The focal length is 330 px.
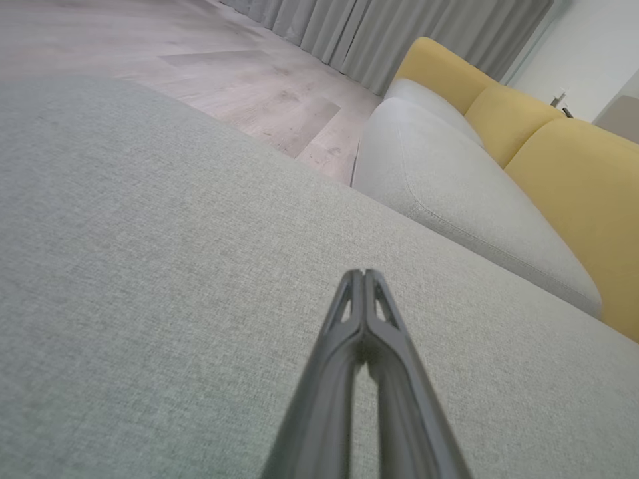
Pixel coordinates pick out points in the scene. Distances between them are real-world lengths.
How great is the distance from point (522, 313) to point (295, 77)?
233.1 centimetres

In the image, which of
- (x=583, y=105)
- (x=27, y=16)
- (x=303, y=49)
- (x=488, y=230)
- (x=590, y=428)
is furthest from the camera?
(x=303, y=49)

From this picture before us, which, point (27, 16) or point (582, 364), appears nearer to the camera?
point (582, 364)

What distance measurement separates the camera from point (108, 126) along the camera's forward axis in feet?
0.915

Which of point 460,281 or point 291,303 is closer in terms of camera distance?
point 291,303

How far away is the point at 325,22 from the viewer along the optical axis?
312.7cm

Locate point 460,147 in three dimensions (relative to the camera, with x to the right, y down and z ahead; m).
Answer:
(0.448, -0.296, 1.002)

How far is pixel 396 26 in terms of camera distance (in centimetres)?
303.1

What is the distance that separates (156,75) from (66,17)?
450 mm

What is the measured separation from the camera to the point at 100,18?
1503 millimetres

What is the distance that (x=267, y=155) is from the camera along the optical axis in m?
0.370

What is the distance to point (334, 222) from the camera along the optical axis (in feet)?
0.964

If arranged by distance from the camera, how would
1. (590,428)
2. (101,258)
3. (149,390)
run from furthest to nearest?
(590,428)
(101,258)
(149,390)

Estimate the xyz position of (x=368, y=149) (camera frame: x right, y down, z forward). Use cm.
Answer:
(15.9, -29.2, 105.4)

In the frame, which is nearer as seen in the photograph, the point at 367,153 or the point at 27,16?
the point at 367,153

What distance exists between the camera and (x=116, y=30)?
148.6 cm

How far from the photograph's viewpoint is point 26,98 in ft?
0.895

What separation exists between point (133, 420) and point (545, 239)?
0.804 metres

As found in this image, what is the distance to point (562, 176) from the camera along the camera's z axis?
1.052 meters

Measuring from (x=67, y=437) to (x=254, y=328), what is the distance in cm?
8.3

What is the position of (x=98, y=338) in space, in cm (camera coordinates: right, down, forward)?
(-9.3, 4.2, 14.5)

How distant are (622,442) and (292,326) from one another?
279 mm

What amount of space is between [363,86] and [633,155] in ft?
9.292
